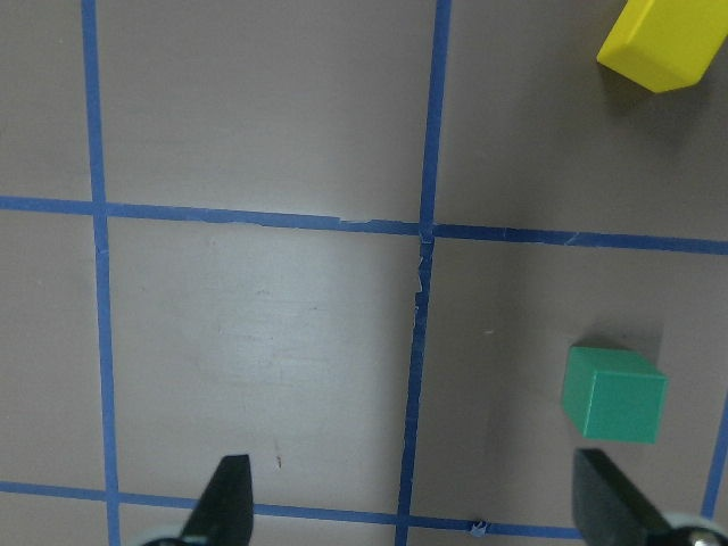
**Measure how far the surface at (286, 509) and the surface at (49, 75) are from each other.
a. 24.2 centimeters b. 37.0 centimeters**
b.

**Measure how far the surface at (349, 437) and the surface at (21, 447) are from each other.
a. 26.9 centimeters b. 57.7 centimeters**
a.

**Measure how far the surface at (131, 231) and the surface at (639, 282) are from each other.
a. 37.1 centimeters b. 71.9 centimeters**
a.

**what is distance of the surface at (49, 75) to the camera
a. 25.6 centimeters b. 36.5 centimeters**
b.

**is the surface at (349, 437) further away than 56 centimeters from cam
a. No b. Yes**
a.

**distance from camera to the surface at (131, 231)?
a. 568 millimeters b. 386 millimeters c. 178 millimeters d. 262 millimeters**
b.

